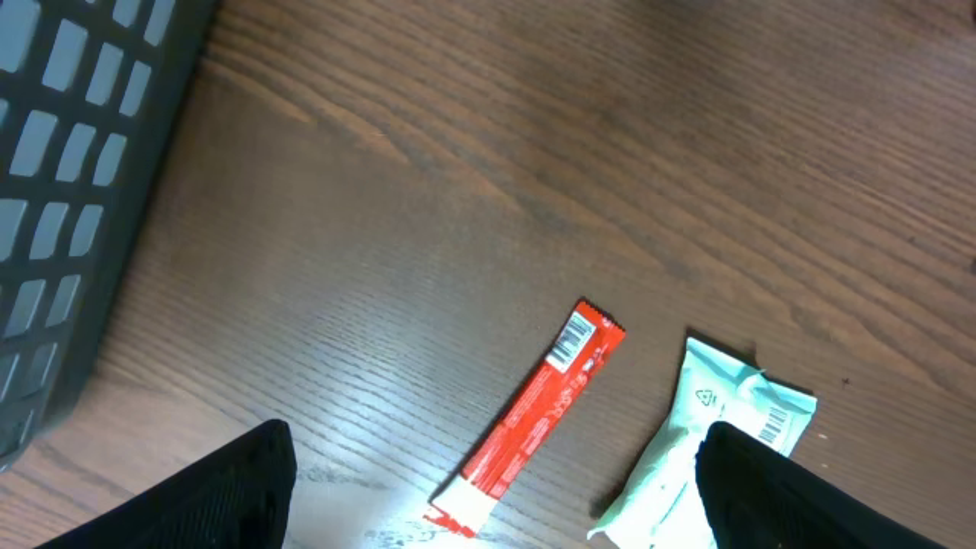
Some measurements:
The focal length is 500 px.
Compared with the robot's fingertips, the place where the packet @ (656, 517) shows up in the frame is lower.
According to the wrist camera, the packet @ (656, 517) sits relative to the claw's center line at 6.5 inches down.
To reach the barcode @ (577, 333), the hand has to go right.
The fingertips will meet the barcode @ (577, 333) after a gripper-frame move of 1.9 inches right, 3.2 inches down and 6.7 inches forward.
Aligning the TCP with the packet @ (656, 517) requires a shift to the right.
